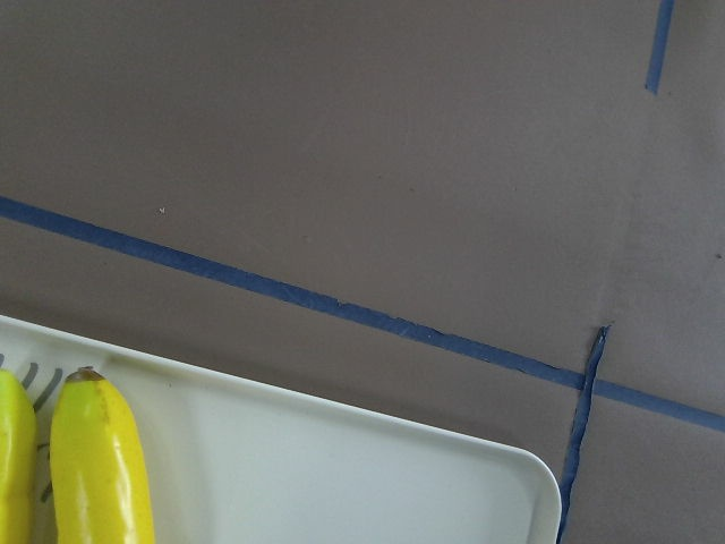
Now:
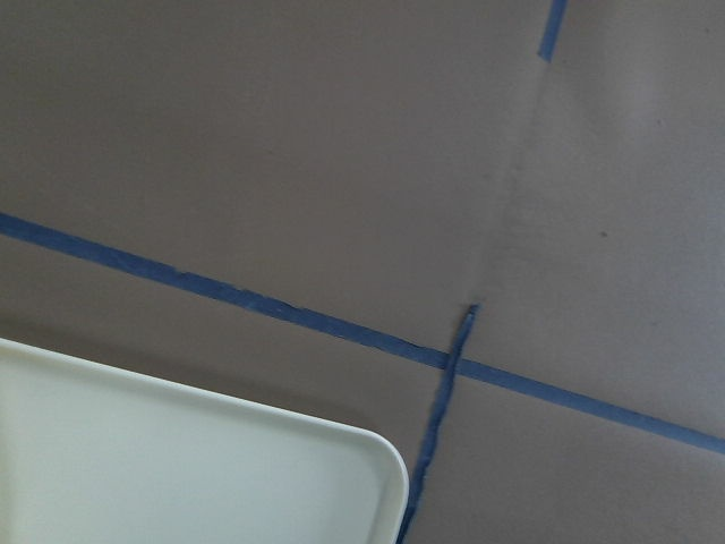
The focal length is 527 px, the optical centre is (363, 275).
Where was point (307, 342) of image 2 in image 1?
[456, 366]
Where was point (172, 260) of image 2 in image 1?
[335, 292]
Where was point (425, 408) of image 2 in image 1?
[566, 427]
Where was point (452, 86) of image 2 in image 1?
[571, 123]
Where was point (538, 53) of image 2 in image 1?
[645, 87]
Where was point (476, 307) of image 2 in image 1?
[606, 329]
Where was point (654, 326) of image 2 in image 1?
out of view
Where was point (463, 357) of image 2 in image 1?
[598, 378]
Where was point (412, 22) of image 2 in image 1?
[532, 66]
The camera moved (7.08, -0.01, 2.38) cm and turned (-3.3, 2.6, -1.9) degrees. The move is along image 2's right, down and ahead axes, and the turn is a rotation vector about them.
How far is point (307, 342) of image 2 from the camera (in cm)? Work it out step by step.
In image 1: (456, 366)
Lens distortion: small
Corrected for the turn = (456, 366) rotated by (3.3, -2.6, 1.9) degrees = (428, 337)
Shift in x = 428 - 307 = 121 px
Pixels from centre = 428 - 363 = 65 px
Depth = (focal length * move right - pixels from centre * move ahead) / shift = (527 * 7.08 - 65 * 2.38) / 121 = (3731.16 - 154.7) / 121 = 3576.46 / 121 = 29.6 cm
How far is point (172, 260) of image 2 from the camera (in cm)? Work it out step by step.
In image 1: (335, 292)
Lens distortion: small
Corrected for the turn = (335, 292) rotated by (3.3, -2.6, 1.9) degrees = (311, 260)
Shift in x = 311 - 172 = 139 px
Pixels from centre = 311 - 363 = -52 px
Depth = (focal length * move right - pixels from centre * move ahead) / shift = (527 * 7.08 - (-52) * 2.38) / 139 = (3731.16 - (-123.76)) / 139 = 3854.92 / 139 = 27.7 cm
